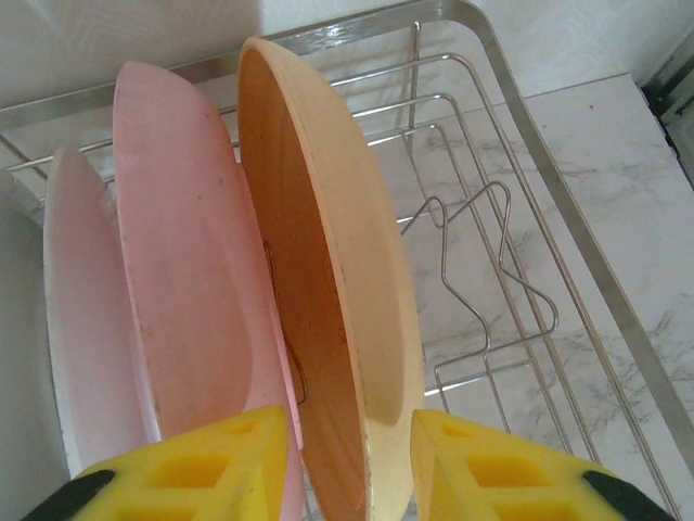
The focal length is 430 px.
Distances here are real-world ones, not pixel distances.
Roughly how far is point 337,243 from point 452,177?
0.25m

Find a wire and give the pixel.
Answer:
(445, 256)

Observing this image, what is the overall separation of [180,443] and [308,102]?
3.26 inches

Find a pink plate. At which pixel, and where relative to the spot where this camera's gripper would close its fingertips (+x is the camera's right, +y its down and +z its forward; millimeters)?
(184, 251), offset (-36, -39, 1)

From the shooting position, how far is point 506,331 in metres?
0.28

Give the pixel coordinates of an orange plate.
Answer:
(325,271)

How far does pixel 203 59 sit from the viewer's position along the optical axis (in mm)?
224

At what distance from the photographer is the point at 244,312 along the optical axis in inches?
3.90

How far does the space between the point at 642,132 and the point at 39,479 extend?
405 mm

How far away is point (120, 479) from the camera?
2.44 inches

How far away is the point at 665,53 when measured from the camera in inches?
12.65

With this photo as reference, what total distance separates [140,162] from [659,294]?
32.0cm

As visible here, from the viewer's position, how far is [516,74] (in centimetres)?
30.3

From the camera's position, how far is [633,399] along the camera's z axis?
0.27 m

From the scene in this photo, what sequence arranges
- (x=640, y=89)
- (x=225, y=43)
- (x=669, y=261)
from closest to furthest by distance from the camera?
(x=225, y=43)
(x=669, y=261)
(x=640, y=89)

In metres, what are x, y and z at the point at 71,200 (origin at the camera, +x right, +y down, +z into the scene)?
(-0.088, -0.020, 0.134)

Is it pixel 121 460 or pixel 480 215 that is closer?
pixel 121 460

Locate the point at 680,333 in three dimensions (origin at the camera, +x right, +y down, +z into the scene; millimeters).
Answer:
(217, 45, 275)

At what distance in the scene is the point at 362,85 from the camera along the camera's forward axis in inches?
10.71

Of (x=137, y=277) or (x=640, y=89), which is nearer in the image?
(x=137, y=277)
